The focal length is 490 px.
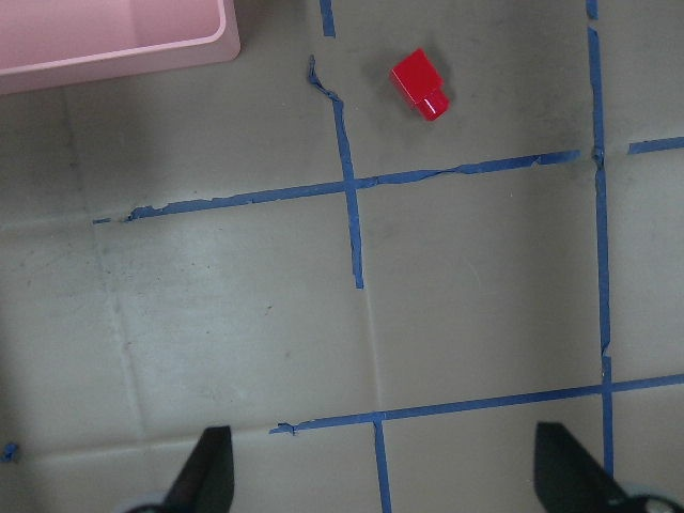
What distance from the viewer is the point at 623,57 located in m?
0.451

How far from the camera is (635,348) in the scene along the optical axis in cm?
50.0

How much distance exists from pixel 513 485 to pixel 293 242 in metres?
0.349

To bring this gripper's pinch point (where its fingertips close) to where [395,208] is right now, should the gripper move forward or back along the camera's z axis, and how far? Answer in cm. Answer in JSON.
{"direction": "forward", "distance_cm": 31.4}

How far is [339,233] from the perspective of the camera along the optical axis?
47.7 centimetres

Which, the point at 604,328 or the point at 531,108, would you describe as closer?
the point at 531,108

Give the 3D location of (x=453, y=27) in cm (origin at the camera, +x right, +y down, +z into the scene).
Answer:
(9.5, -20.4, 44.5)

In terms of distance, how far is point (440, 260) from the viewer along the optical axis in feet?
1.583

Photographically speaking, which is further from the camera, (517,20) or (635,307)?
(635,307)

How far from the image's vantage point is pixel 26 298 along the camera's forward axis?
0.485 meters

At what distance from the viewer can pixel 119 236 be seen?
47.5 centimetres

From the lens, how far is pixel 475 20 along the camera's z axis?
0.444m

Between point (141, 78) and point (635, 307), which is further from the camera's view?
point (635, 307)

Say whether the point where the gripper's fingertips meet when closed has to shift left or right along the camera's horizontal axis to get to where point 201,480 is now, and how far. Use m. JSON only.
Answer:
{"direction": "left", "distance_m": 0.045}

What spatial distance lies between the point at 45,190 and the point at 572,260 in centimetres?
51.1

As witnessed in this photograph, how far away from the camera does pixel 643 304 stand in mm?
492

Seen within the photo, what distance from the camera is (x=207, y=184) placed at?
0.467 meters

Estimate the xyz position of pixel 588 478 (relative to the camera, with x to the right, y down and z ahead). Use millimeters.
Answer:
(56, 52, 114)

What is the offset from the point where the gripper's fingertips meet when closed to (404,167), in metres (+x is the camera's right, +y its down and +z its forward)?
(0.042, -0.141, 0.307)

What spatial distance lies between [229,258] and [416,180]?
0.640 feet

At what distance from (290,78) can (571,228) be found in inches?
11.90

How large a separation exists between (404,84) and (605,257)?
0.258 m

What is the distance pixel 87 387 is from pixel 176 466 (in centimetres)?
12.4

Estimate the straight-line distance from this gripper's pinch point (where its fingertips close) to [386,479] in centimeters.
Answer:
40.6

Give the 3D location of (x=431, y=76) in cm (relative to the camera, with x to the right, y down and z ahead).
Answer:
(7.1, -15.2, 42.4)
